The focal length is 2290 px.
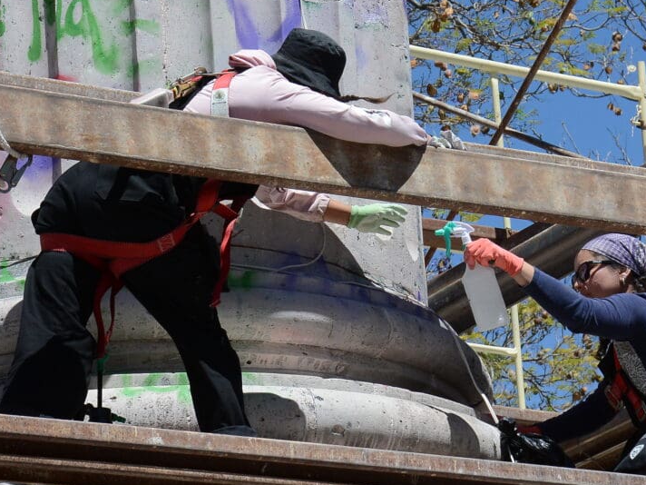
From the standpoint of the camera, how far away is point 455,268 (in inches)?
418

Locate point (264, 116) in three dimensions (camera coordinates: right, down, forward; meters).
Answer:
(-0.17, -0.37, 6.80)

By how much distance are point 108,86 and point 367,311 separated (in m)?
1.15

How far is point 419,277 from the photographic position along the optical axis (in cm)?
800

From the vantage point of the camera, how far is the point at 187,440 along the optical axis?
20.6 ft

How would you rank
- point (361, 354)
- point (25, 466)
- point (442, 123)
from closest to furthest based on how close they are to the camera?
point (25, 466) < point (361, 354) < point (442, 123)

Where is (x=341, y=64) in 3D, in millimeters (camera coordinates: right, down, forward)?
(60, -572, 7349)

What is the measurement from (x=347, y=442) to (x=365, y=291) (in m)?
0.64

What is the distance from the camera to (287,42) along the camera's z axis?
7.31m

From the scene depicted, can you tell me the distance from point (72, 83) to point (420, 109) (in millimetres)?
12004

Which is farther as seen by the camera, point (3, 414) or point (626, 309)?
point (626, 309)

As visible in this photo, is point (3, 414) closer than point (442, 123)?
Yes

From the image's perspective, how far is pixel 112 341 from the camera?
24.2 feet

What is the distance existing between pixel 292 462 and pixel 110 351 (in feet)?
3.67

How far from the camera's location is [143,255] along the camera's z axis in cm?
717

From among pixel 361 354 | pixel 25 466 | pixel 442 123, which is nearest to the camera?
pixel 25 466

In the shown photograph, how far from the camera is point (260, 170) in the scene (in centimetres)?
637

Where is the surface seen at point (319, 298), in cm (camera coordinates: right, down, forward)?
(-1, 18, 748)

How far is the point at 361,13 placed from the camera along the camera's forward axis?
8116 millimetres

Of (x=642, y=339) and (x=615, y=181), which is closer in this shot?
(x=615, y=181)

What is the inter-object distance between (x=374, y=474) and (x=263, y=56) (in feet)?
4.59

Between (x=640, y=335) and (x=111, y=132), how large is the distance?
103 inches

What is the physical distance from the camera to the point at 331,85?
722 centimetres
